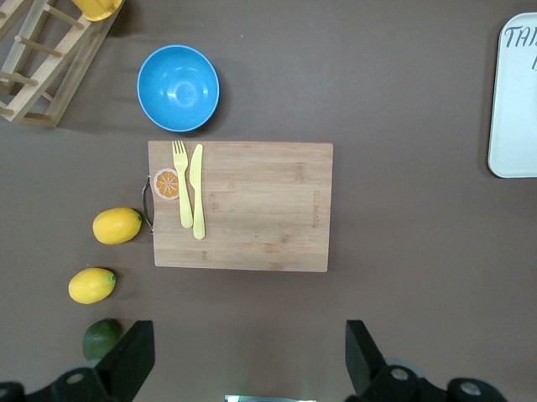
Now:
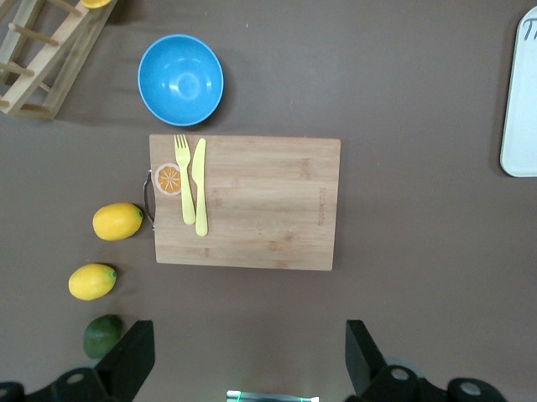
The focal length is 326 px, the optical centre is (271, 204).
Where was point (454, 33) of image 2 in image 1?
[439, 41]
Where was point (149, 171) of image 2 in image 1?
[148, 176]
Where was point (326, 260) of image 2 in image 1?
[321, 262]
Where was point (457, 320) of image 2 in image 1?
[452, 320]
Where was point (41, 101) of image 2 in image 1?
[44, 110]
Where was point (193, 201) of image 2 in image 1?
[190, 205]
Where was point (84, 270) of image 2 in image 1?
[84, 273]
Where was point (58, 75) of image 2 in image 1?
[60, 85]
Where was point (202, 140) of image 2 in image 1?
[199, 145]
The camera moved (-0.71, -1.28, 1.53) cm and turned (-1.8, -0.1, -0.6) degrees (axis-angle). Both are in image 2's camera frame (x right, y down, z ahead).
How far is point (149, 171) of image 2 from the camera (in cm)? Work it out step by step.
Match in image 1: (148, 176)
Lens distortion: small
With the camera's turn undone = (148, 176) rotated by (1.8, 0.1, 0.6) degrees = (149, 164)
Disparity in y = 164 - 171 = -7 px, too small to triangulate
Depth ≈ 57.8 cm
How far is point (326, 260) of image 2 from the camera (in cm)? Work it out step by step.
Match in image 1: (321, 262)
Lens distortion: small
With the camera's turn undone = (321, 262) rotated by (1.8, 0.1, 0.6) degrees = (321, 252)
Disparity in y = 252 - 260 = -8 px, too small to triangulate
Depth ≈ 58.9 cm
